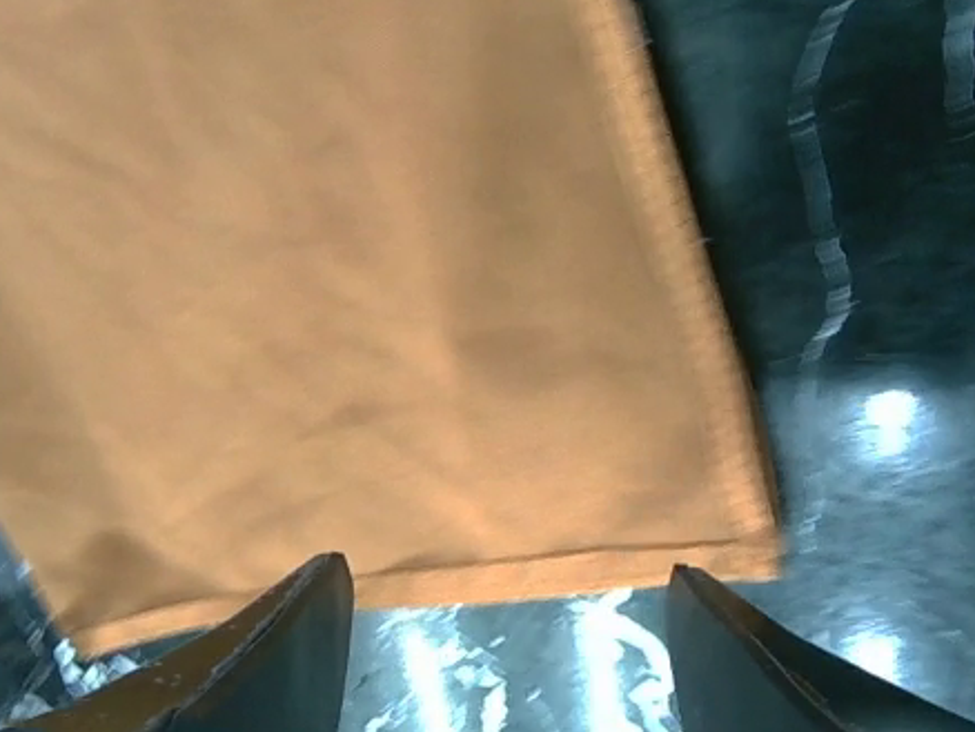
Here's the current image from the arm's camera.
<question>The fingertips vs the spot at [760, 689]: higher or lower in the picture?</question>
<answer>higher</answer>
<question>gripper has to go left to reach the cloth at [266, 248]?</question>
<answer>yes</answer>
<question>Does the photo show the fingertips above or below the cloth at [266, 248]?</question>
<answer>below</answer>
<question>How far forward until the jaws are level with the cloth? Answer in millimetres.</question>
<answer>88</answer>
